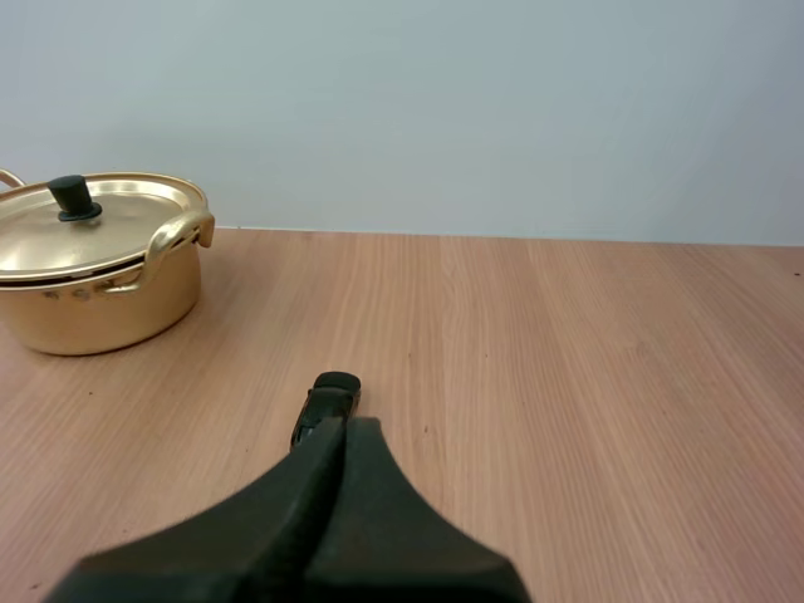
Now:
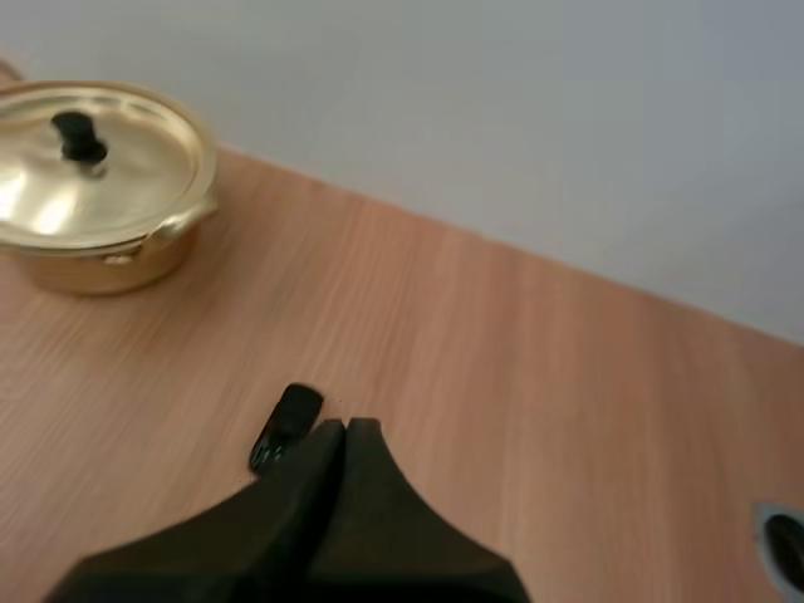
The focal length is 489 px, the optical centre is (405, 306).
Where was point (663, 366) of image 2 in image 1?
[706, 291]
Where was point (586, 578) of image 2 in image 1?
[726, 493]
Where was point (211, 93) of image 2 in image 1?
[194, 177]
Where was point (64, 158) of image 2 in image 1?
[62, 220]
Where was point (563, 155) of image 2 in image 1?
[523, 122]
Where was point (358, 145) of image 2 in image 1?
[336, 181]
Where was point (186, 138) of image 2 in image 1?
[175, 194]
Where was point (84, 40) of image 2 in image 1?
[77, 166]
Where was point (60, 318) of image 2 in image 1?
[70, 379]
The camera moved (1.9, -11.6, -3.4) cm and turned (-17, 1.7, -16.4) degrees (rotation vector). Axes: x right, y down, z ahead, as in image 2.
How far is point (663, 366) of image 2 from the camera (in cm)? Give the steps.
In image 1: (706, 291)
Lens distortion: small
Without the rotation = (706, 291) rotated by (17, -1.7, 16.4) degrees = (707, 231)
Disparity in y = 231 − 366 = -135 px
Pixels from centre = 231 − 306 = -75 px
Depth = (focal length × move down − pixels from centre × move ahead) / disparity = (489 × (-11.6) − (-75) × (-3.4)) / (-135) = (-5672.4 − 255) / (-135) = -5927.4 / (-135) = 43.9 cm
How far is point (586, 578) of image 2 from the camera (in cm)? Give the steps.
In image 1: (726, 493)
Lens distortion: small
Without the rotation = (726, 493) rotated by (17, -1.7, 16.4) degrees = (640, 411)
Disparity in y = 411 − 578 = -167 px
Pixels from centre = 411 − 306 = 105 px
Depth = (focal length × move down − pixels from centre × move ahead) / disparity = (489 × (-11.6) − 105 × (-3.4)) / (-167) = (-5672.4 − (-357)) / (-167) = -5315.4 / (-167) = 31.8 cm
